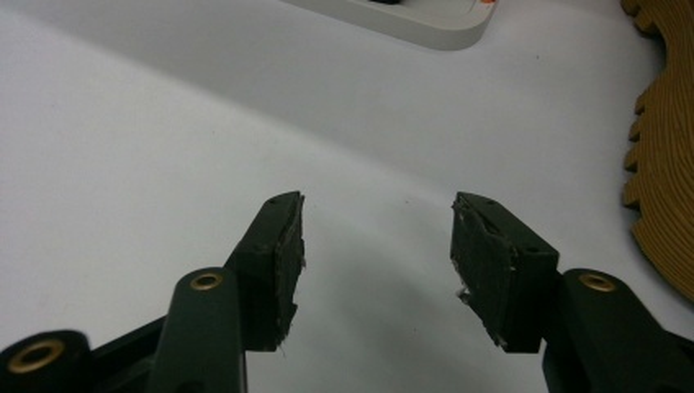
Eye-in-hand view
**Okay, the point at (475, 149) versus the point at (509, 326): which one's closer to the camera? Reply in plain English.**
Should be the point at (509, 326).

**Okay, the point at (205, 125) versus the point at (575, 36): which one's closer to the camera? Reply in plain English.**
Should be the point at (205, 125).

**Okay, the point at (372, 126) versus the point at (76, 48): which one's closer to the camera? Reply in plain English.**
Should be the point at (372, 126).

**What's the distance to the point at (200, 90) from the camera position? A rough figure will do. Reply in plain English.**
I'd estimate 0.17 metres.

